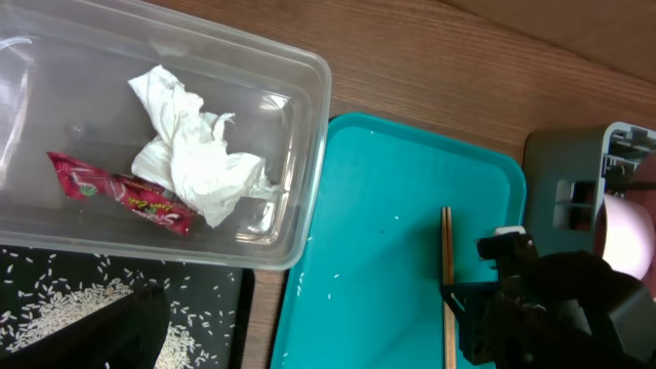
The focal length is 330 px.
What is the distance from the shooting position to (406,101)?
0.423 meters

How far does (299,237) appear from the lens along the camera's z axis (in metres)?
0.284

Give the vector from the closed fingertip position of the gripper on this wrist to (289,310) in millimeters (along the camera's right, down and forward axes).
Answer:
(-45, 106, 279)

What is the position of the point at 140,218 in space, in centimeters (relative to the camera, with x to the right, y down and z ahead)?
(-18.7, 3.3, 32.7)

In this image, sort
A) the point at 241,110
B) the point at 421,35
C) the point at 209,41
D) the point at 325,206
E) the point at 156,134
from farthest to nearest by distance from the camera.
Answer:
the point at 421,35
the point at 325,206
the point at 241,110
the point at 156,134
the point at 209,41

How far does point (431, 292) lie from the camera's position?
1.404ft

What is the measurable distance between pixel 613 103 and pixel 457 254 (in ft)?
1.217

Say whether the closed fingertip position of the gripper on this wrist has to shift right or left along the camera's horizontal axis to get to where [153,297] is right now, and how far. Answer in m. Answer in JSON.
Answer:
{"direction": "left", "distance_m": 0.046}

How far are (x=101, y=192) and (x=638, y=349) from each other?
1.371 feet

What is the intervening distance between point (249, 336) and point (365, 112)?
29.1 cm

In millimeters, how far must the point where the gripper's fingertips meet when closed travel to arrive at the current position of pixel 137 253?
218

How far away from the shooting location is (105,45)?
0.322 m

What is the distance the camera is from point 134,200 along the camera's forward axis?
297 mm

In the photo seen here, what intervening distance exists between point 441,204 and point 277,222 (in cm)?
21.2

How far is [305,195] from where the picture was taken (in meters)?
0.286

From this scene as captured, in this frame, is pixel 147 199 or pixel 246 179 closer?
pixel 147 199

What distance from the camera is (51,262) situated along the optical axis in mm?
314

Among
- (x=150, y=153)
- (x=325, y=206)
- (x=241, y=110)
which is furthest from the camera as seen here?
(x=325, y=206)

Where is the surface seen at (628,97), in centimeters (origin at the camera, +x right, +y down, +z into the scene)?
(48.5, -14.3, 53.4)

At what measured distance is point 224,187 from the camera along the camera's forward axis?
32.2 cm

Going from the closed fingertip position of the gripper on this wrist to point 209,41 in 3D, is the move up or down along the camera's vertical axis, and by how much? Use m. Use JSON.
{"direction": "up", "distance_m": 0.156}

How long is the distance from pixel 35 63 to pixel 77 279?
208 millimetres

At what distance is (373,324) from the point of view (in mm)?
406

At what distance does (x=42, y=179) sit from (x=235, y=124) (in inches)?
7.32

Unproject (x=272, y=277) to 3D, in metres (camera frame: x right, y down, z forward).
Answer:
(-0.065, 0.103, 0.375)

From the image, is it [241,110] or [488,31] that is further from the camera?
[488,31]
